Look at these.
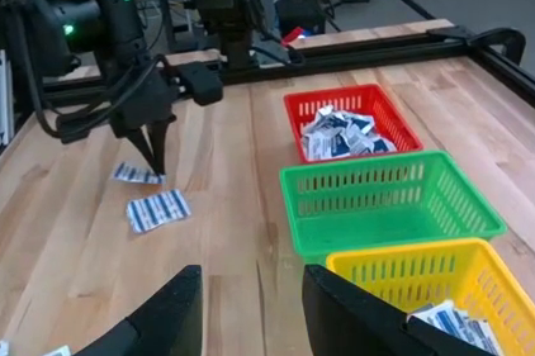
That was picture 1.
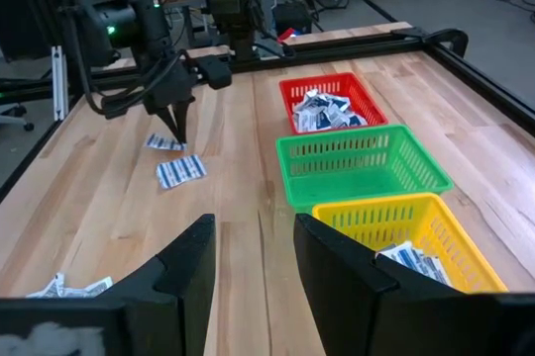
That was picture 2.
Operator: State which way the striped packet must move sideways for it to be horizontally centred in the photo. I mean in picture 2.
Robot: Right
